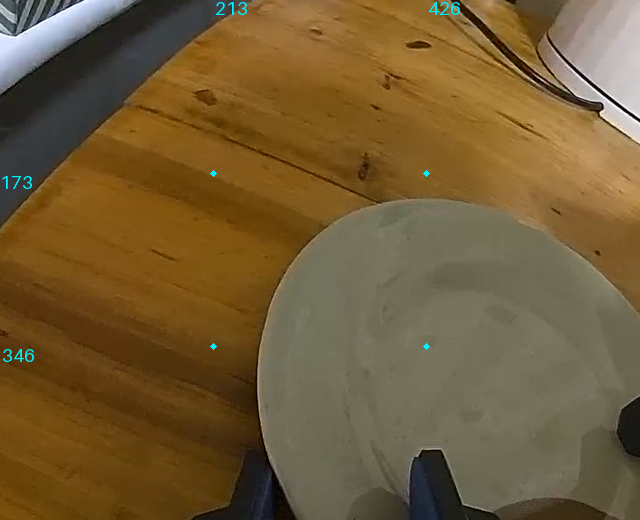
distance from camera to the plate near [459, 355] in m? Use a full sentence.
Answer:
In this image, the depth of the plate near [459, 355] is roughly 0.154 m.
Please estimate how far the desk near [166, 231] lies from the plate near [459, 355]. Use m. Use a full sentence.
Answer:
Measured point to point, the desk near [166, 231] and the plate near [459, 355] are 0.097 m apart.
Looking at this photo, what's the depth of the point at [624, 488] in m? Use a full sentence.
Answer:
The estimated depth of the point at [624, 488] from the camera is 0.137 m.
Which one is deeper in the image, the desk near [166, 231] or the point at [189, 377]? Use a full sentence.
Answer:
Of the pair the point at [189, 377] and the desk near [166, 231], the one farther out is the desk near [166, 231].
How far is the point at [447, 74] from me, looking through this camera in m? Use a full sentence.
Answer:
The estimated depth of the point at [447, 74] from the camera is 0.299 m.
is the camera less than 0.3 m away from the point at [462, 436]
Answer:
Yes
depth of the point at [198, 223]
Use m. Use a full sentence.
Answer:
The point at [198, 223] lies at roughly 0.173 m from the camera.
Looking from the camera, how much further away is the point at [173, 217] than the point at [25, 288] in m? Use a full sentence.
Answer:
How much farther the point at [173, 217] is than the point at [25, 288] from the camera: 0.031 m.
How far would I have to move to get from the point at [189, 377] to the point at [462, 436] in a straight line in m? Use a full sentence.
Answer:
Going straight from the point at [189, 377] to the point at [462, 436] covers 0.075 m.
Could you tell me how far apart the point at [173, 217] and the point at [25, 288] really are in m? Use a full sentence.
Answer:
A straight line from the point at [173, 217] to the point at [25, 288] would be 0.053 m long.
